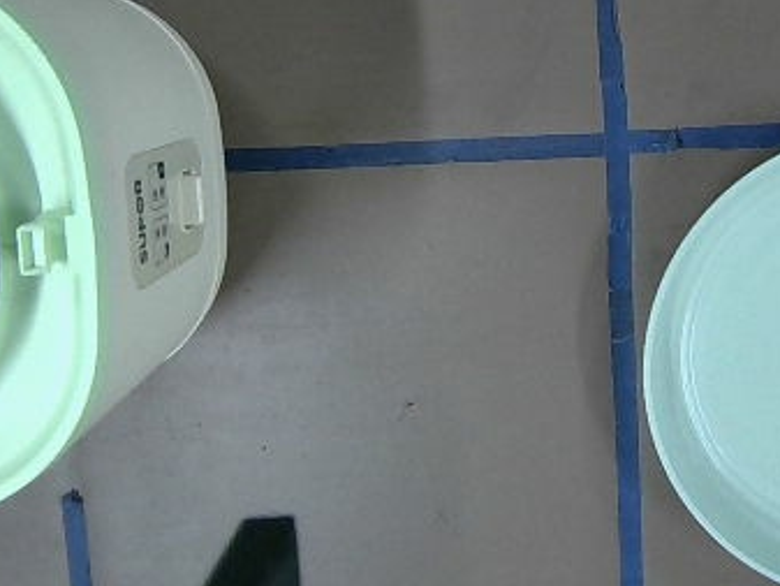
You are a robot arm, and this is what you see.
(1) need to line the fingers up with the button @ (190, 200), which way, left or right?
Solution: Pretty sure it's left.
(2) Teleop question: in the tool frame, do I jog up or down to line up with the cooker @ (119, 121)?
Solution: Shift up.
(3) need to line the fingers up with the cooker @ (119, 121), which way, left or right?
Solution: Pretty sure it's left.
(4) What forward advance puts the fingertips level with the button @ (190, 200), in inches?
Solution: Estimated 8.9 inches.
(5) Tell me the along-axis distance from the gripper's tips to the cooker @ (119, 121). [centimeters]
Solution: It's 17.7 centimeters.
